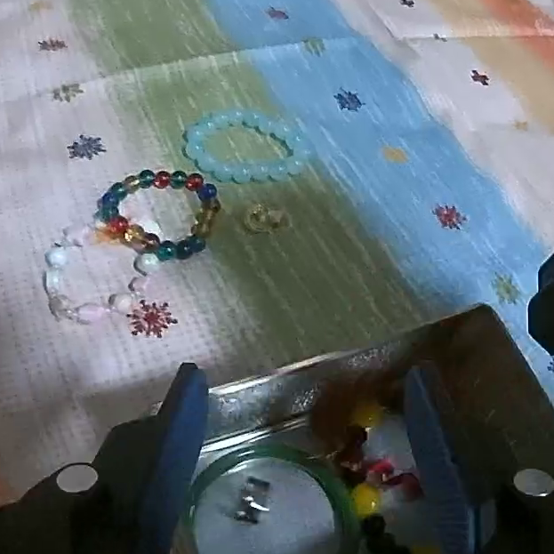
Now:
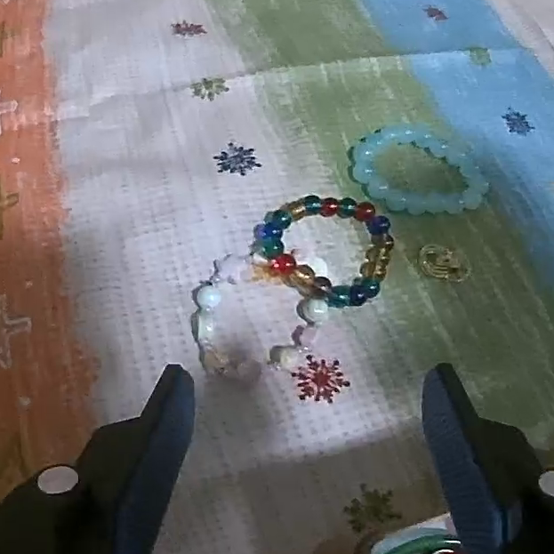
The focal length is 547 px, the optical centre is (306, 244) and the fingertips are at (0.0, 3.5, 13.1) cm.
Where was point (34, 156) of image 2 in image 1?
out of view
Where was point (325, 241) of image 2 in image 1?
[159, 207]
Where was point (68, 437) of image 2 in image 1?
out of view
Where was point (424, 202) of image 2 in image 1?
[249, 171]
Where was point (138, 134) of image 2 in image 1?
[6, 133]
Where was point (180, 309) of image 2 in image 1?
[35, 268]
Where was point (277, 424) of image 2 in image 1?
[113, 356]
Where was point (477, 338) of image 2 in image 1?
[300, 280]
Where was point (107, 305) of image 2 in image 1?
out of view
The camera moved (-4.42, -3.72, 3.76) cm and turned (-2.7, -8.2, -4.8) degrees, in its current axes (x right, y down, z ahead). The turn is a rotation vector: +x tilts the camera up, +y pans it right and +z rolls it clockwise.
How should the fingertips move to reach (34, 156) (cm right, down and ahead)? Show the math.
Same point in image 1: out of view, so can't triangulate
Estimated depth ≈ 25.3 cm
Right of the camera ≈ -14.0 cm
Down from the camera ≈ -4.6 cm
Offset = (right, down, depth) − fingertips = (-14.0, -4.6, 25.3) − (0.0, 3.5, 13.1) = (-14.0, -8.1, 12.2) cm
Between the fingers? no
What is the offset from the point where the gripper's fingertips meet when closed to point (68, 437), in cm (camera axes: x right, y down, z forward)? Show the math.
Same point in image 1: out of view, so can't triangulate
Estimated depth ≈ 18.3 cm
Right of the camera ≈ -9.0 cm
Down from the camera ≈ 7.3 cm
Offset = (right, down, depth) − fingertips = (-9.0, 7.3, 18.3) − (0.0, 3.5, 13.1) = (-9.0, 3.8, 5.2) cm
Between the fingers? no
